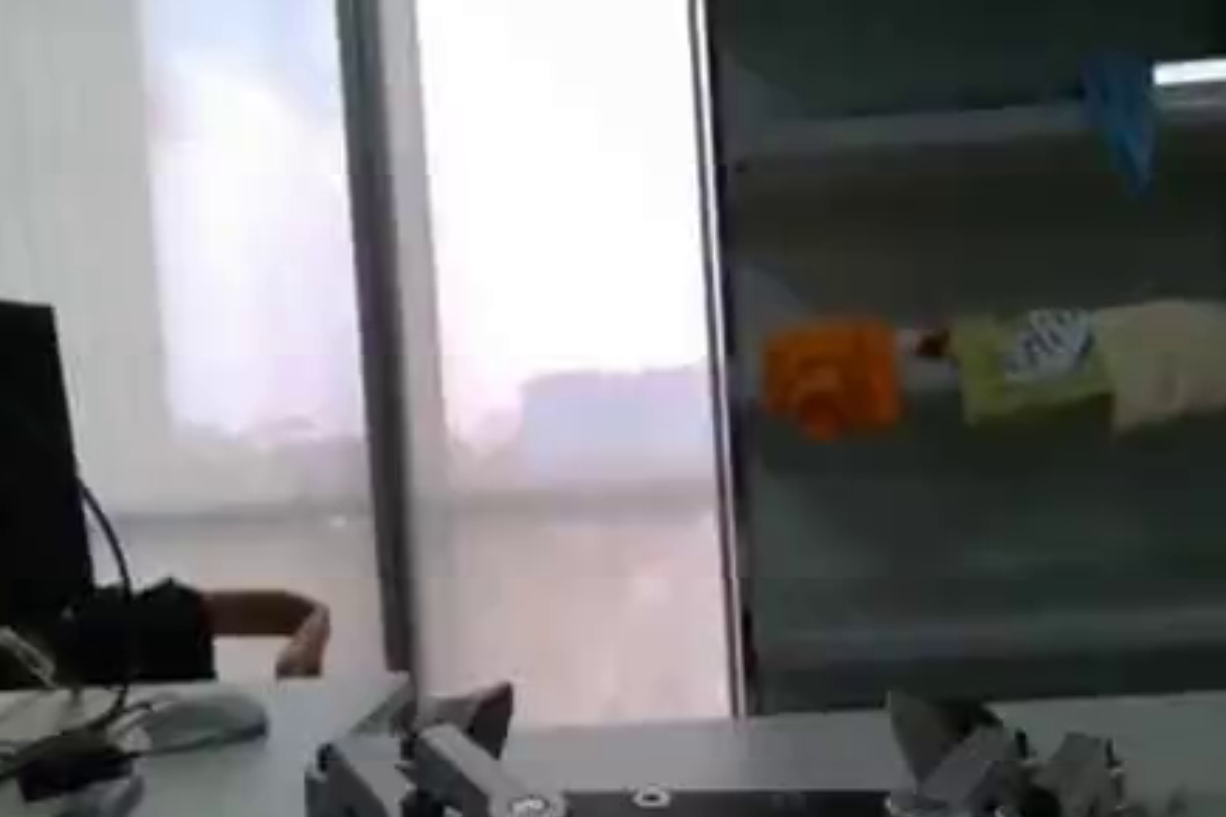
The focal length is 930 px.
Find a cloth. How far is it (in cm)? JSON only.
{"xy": [1171, 347], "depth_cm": 123.3}
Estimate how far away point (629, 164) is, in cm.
186.0
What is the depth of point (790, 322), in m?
1.646
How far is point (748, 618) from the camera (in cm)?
117.8
